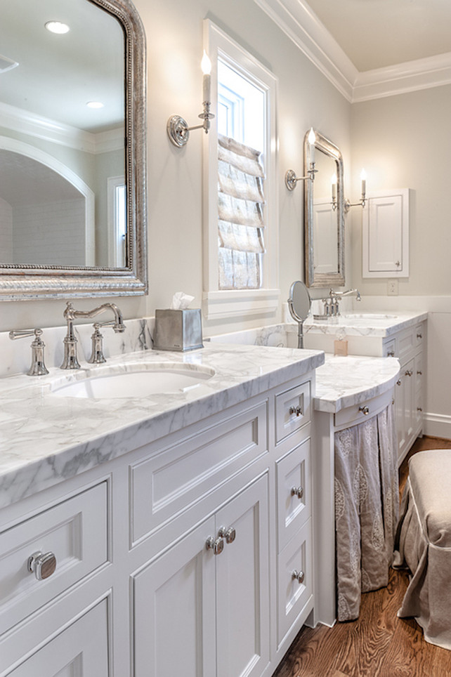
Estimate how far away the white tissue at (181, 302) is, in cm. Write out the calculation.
Edge pixels: (172, 300), (194, 300)
Real size ≈ 7.7 cm
Size in the image = 194 - 172 = 22 px
Focal length ≈ 470 px
Distance from the camera = focal length * real size / size in the image = 470 * 7.7 / 22 = 164.5 cm
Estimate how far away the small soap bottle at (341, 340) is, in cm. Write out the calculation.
Edge pixels: (341, 328), (341, 356)
Real size ≈ 14.2 cm
Size in the image = 356 - 328 = 28 px
Distance from the camera = focal length * real size / size in the image = 470 * 14.2 / 28 = 238.4 cm
